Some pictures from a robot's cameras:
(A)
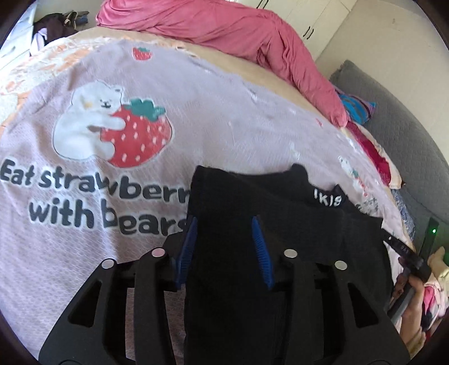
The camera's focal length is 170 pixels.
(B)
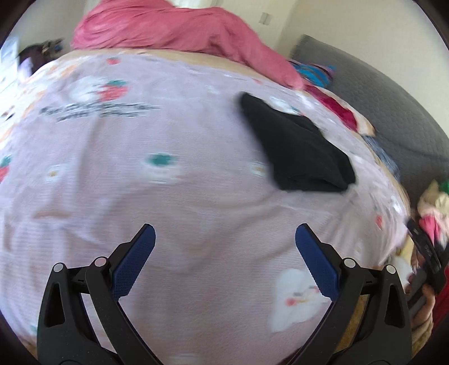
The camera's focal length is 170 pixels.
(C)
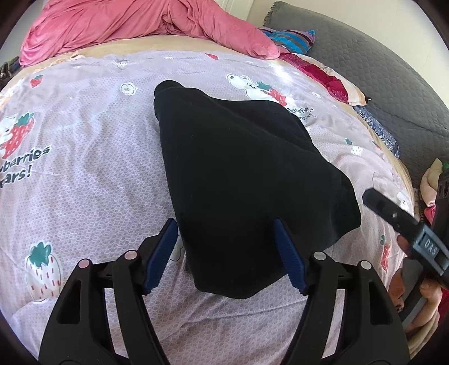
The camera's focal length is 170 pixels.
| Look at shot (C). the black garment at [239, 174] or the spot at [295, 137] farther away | the spot at [295, 137] |
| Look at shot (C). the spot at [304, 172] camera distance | 5.9 in |
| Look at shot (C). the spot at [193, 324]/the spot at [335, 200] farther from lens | the spot at [335, 200] |
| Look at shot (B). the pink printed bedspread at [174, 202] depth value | 7.0 in |
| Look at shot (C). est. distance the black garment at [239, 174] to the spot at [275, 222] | 1.9 in |
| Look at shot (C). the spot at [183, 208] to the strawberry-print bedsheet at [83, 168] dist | 5.7 in |
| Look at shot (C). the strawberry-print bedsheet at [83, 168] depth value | 6.1 in |
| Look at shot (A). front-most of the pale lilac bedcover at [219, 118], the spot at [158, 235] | the spot at [158, 235] |
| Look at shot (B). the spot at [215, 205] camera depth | 7.6 in |
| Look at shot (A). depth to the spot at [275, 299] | 4.9 in |
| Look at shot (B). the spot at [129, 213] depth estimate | 5.9 in |
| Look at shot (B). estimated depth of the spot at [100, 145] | 7.6 in |
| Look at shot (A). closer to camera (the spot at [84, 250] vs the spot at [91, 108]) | the spot at [84, 250] |
